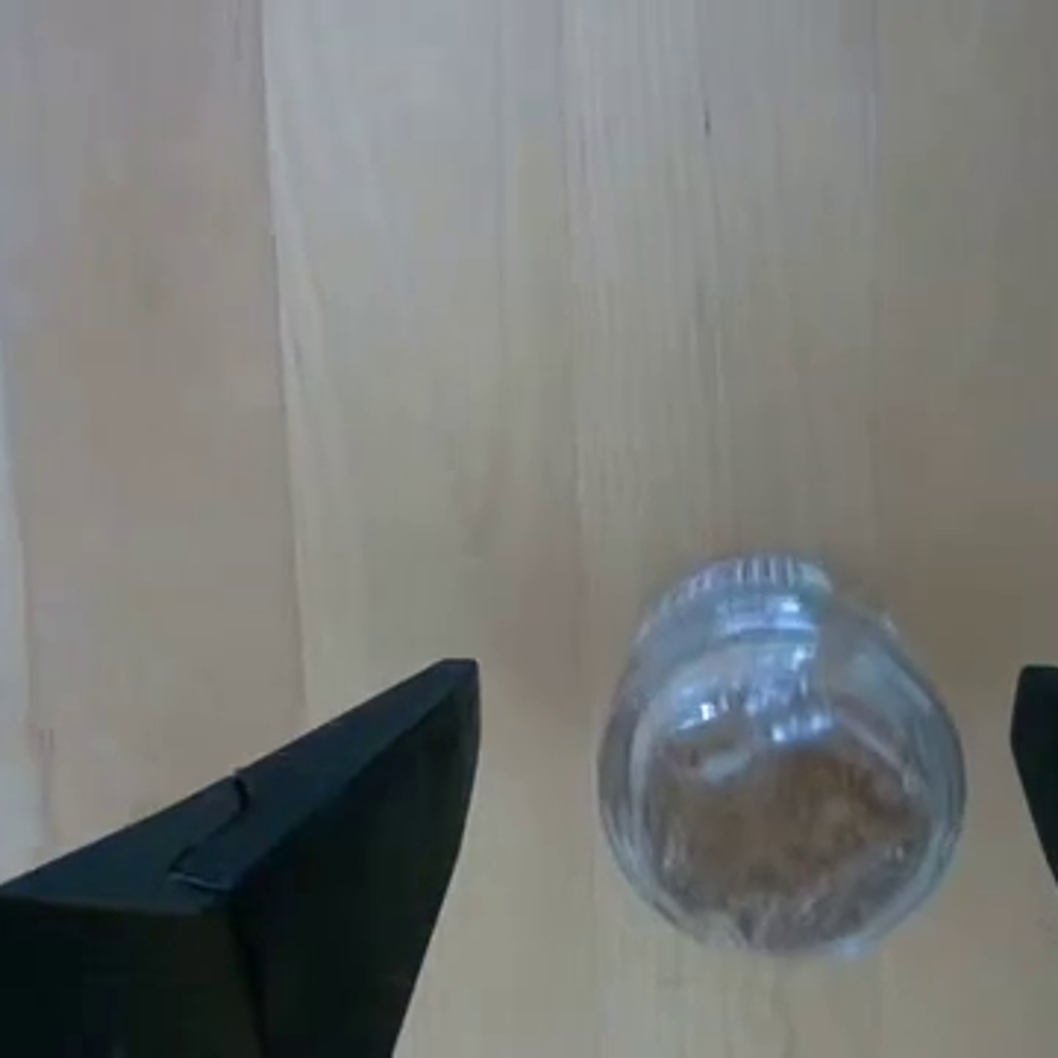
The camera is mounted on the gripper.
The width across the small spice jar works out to 1.5 in.
